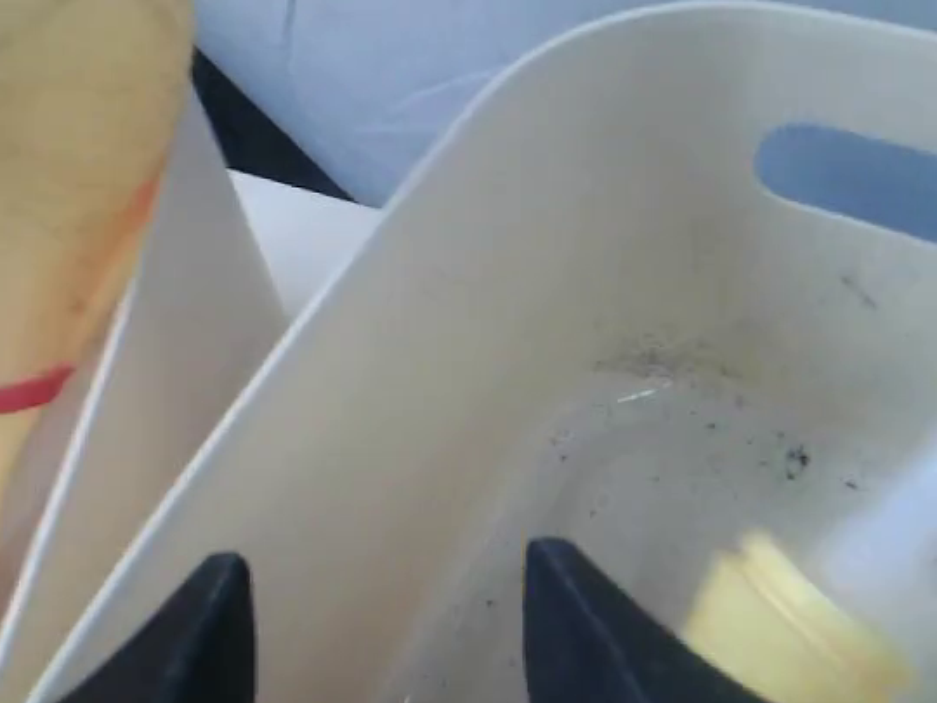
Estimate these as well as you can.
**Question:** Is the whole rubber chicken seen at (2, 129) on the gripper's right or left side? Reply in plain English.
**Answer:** With the gripper as reference, the whole rubber chicken seen at (2, 129) sits to the left.

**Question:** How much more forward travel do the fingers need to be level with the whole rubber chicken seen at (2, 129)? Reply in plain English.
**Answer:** The gripper's remaining advance to be level with the whole rubber chicken seen at (2, 129) is 7.1cm.

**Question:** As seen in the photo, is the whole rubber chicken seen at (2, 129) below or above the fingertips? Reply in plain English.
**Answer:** The whole rubber chicken seen at (2, 129) appears above the fingertips in the photo.

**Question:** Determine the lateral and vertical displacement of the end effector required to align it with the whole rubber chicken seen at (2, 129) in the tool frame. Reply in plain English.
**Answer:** The sideways and vertical offset from the gripper's axis to the whole rubber chicken seen at (2, 129) is 7.3cm to the left and 6.1cm up.

